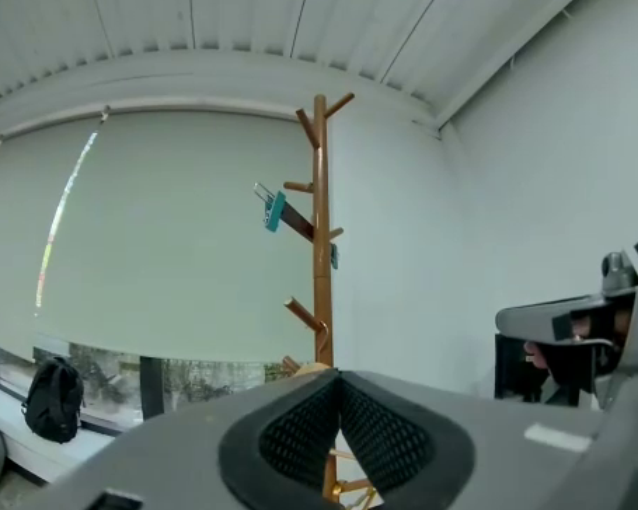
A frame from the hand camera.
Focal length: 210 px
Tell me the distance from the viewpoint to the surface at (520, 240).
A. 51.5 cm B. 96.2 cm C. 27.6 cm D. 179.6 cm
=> B.
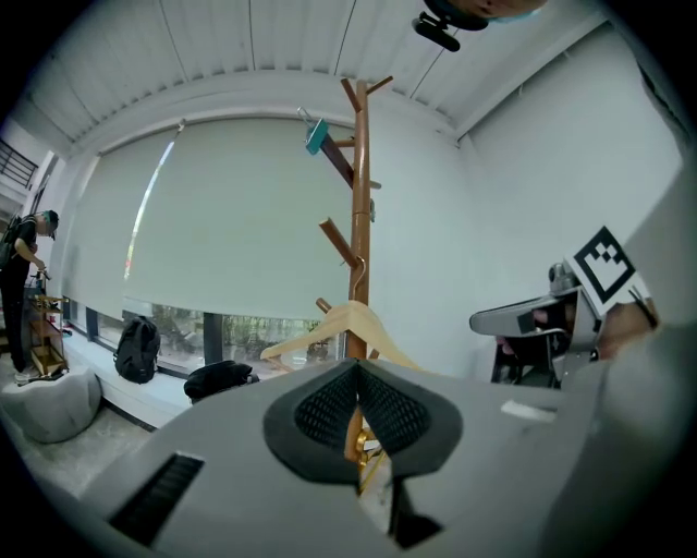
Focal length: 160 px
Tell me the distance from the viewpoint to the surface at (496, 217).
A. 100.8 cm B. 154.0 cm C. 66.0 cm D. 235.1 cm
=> A.
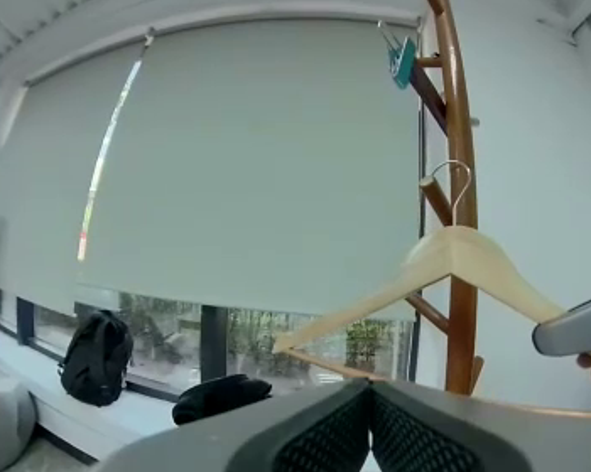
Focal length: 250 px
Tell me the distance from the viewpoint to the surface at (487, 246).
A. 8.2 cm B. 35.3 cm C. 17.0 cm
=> C.
